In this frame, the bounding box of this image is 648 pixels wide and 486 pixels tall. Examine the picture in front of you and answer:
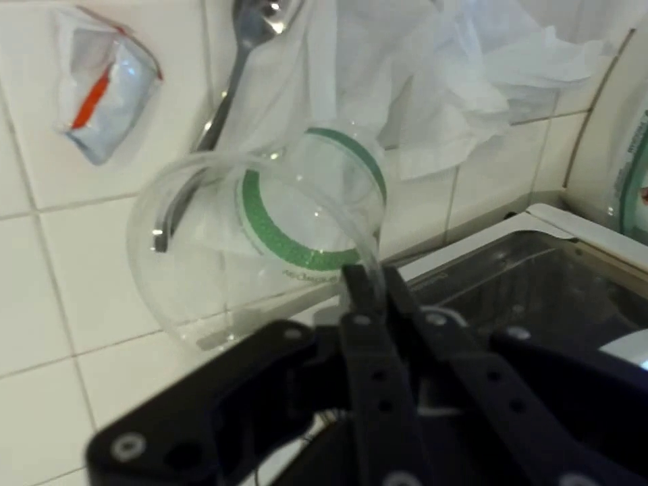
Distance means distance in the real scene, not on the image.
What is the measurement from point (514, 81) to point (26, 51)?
1.062ft

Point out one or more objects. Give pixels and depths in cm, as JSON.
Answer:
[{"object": "metal spoon", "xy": [228, 101], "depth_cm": 30.0}, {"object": "red-orange strip", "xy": [103, 88], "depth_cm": 25.1}]

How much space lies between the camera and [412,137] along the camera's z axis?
391 mm

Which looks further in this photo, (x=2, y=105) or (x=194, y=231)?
(x=194, y=231)

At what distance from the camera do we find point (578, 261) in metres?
0.458

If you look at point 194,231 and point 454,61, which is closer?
point 194,231

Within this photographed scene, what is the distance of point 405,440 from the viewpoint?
7.9cm

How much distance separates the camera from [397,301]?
143mm

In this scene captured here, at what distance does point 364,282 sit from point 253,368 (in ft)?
0.194

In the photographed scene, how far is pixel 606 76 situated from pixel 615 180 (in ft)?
0.338

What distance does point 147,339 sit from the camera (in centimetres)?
35.2

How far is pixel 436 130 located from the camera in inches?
15.21

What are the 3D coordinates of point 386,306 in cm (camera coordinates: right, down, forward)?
(1.8, 1.8, 14.6)

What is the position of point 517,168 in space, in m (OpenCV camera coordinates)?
(0.189, -0.073, 0.505)

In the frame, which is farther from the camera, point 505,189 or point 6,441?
point 505,189

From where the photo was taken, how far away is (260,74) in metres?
0.305

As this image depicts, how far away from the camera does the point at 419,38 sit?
1.127 ft

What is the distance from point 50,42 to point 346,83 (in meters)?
0.179
